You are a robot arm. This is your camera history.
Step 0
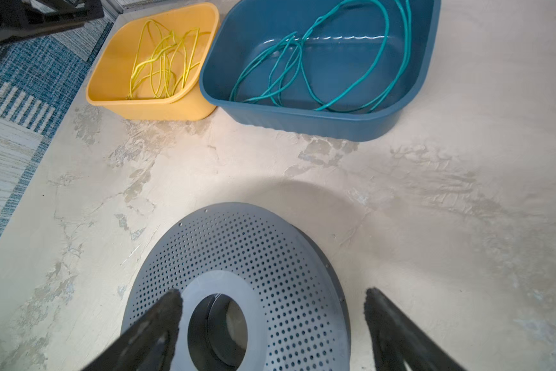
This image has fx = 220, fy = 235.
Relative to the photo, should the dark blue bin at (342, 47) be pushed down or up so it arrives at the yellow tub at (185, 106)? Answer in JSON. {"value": "down"}
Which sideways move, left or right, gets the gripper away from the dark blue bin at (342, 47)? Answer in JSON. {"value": "left"}
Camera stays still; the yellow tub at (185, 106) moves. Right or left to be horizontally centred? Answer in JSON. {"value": "right"}
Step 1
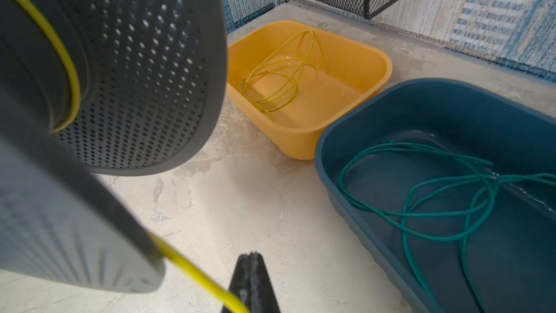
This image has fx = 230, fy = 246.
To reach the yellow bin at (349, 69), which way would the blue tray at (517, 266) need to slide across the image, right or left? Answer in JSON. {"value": "left"}
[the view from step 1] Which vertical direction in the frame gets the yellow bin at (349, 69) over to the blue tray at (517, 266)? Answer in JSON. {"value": "down"}
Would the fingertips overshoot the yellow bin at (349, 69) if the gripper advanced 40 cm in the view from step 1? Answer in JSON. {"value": true}
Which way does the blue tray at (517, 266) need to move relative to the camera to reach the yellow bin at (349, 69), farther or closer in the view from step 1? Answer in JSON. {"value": "farther"}
